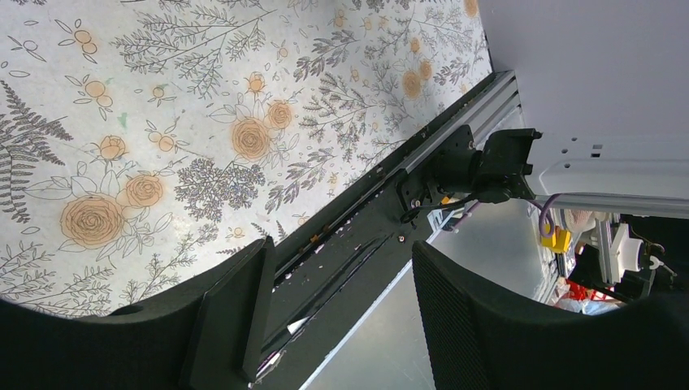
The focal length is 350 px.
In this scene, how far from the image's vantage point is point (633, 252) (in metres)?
1.18

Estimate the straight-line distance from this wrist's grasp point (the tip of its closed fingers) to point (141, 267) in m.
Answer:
0.22

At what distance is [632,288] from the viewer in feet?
4.30

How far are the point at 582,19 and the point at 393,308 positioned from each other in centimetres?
56.7

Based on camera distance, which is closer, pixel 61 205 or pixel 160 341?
pixel 160 341

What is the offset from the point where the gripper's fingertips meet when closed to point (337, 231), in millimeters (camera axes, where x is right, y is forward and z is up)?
(-8, 271, -20)

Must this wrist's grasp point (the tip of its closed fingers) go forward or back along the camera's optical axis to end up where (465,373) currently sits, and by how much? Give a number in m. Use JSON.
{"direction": "back", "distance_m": 0.067}

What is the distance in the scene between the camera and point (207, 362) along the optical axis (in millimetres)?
80

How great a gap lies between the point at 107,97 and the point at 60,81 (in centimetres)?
2.8

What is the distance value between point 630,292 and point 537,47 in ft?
3.89

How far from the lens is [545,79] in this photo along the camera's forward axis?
0.67m

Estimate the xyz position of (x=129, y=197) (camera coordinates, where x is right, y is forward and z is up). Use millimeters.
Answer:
(-173, 277, 1)

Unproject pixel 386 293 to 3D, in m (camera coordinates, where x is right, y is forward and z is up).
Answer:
(0.055, 0.481, -0.131)

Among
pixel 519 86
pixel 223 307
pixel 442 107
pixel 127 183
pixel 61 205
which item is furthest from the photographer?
pixel 519 86

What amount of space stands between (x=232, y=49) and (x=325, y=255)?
23.8 cm

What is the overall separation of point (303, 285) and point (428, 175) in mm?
246

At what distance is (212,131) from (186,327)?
277 mm

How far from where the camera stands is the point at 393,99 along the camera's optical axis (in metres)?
0.47

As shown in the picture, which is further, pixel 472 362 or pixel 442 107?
pixel 442 107

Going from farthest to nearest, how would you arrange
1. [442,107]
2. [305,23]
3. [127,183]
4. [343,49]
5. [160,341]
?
[442,107] > [343,49] > [305,23] > [127,183] > [160,341]

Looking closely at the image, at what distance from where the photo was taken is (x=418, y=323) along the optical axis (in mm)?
535

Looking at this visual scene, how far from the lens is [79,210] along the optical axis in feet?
0.84

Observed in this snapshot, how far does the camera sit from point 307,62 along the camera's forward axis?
1.239 feet

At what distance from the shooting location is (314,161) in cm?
39.2

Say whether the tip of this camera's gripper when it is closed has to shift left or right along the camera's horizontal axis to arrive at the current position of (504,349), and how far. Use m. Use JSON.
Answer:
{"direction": "right", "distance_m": 0.031}

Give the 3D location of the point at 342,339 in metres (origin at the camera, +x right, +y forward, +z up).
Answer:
(-0.005, 0.431, -0.174)

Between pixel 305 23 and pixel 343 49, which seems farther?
pixel 343 49
